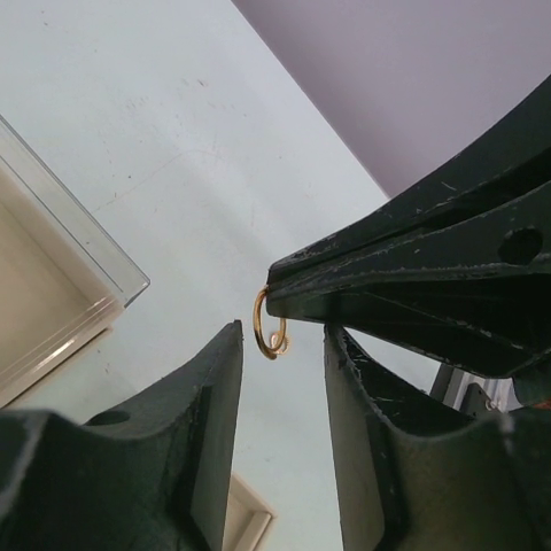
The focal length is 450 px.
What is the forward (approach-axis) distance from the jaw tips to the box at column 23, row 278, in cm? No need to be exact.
10cm from the fingertips.
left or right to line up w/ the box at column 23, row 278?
Confirmed: left.
